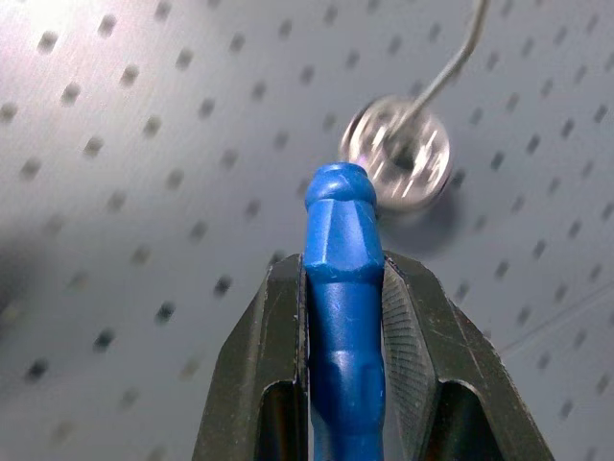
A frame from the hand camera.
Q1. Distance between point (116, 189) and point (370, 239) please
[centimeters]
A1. 11.0

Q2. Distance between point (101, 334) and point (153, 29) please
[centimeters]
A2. 13.0

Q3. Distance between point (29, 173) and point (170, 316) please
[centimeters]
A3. 7.9

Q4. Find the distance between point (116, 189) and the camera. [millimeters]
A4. 152

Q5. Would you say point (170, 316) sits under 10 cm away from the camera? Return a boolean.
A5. False

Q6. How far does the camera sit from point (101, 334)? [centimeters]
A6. 14.7

